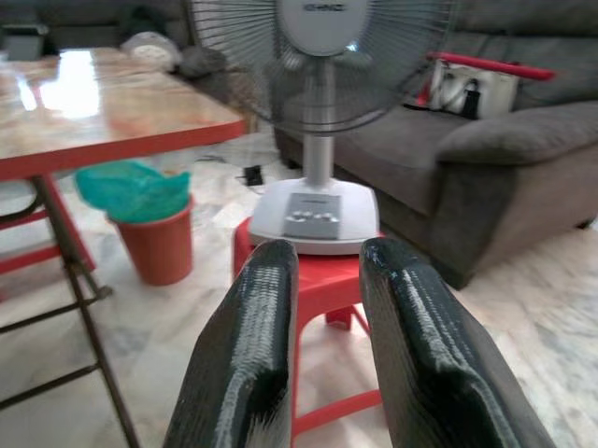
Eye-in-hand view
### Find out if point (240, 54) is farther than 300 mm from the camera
yes

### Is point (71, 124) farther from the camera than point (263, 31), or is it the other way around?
point (263, 31)

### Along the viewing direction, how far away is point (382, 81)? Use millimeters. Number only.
547

